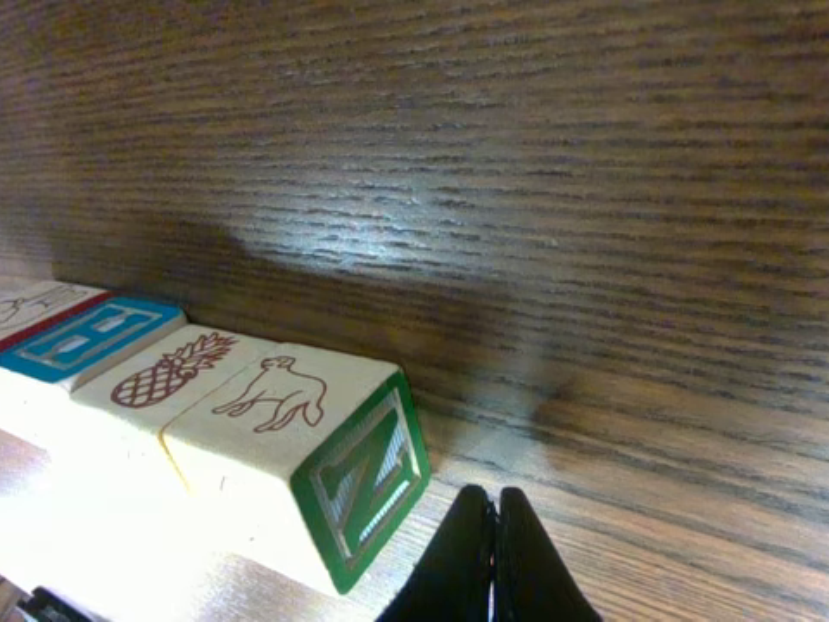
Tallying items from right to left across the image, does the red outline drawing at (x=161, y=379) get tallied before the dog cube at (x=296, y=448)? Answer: No
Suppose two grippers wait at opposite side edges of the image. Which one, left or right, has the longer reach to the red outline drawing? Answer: Right
